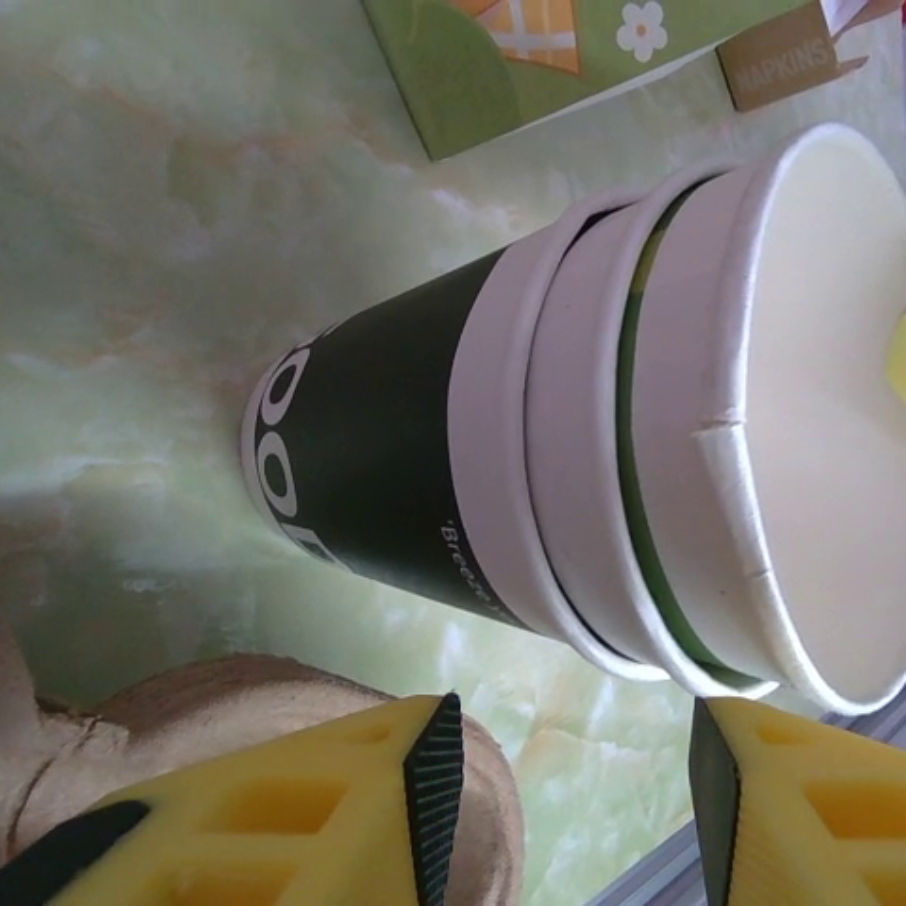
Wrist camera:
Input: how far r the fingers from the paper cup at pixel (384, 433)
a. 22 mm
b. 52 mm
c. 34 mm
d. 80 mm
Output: b. 52 mm
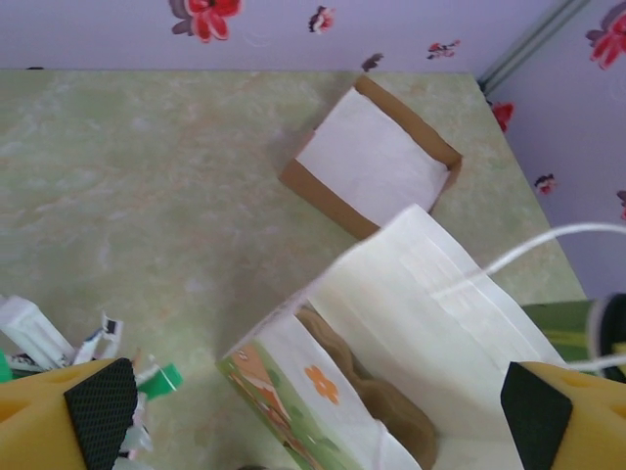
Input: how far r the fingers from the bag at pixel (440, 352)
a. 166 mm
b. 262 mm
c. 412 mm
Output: b. 262 mm
